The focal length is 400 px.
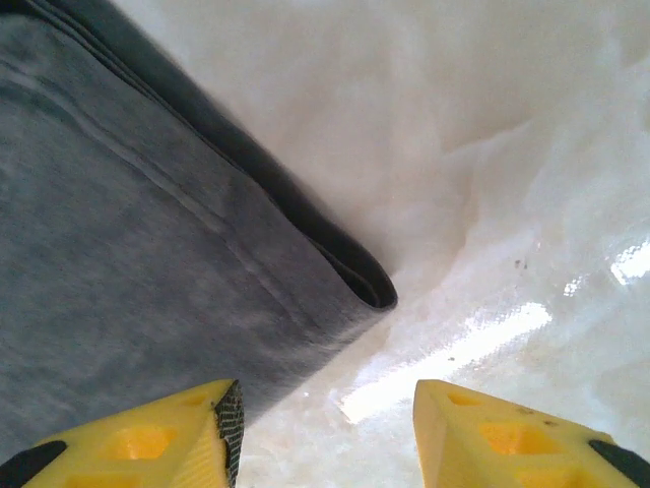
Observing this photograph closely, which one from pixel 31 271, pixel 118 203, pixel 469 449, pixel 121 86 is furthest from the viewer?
pixel 31 271

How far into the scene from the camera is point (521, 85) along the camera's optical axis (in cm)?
9.9

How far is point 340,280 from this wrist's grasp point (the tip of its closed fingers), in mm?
40

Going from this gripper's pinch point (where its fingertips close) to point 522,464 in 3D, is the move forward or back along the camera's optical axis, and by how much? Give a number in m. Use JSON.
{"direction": "back", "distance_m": 0.036}

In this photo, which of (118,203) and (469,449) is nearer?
(469,449)

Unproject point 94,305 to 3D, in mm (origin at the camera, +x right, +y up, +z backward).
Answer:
(-95, -24, -164)

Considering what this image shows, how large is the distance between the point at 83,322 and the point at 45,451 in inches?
4.88

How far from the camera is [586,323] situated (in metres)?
0.116

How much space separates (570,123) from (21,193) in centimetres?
18.5

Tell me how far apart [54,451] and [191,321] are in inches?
3.68

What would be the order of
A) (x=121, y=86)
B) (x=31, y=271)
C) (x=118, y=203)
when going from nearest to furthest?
(x=121, y=86) < (x=118, y=203) < (x=31, y=271)

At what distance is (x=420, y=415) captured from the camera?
0.087 meters

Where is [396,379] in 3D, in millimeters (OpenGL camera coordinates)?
(25, -46, -141)

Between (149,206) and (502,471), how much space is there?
12.8 centimetres

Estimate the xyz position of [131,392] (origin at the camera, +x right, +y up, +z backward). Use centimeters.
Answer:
(-8.7, -6.5, -17.8)

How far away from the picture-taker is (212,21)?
0.365ft

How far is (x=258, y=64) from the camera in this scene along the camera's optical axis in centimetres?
11.2

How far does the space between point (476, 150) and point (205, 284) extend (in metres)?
0.100

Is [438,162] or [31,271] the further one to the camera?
[31,271]

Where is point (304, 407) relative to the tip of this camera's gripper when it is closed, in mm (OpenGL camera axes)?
(-9, -27, -63)

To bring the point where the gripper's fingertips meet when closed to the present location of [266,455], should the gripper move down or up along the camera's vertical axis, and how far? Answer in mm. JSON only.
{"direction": "down", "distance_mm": 55}

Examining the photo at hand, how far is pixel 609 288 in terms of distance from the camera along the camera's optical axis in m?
0.111

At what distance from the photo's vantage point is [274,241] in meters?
0.128

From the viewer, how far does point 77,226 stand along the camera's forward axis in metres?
0.150

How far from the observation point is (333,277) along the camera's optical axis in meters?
0.124

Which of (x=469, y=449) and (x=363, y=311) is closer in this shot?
(x=469, y=449)

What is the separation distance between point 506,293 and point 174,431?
97 millimetres
